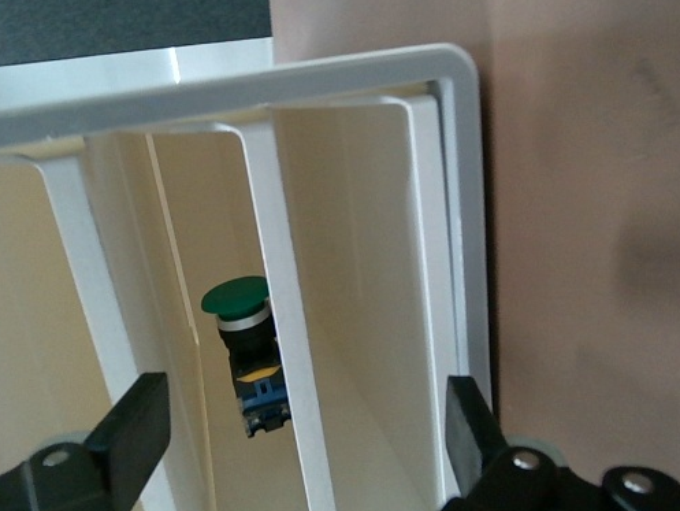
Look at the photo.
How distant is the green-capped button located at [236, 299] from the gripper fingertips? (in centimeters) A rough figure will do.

13 cm.

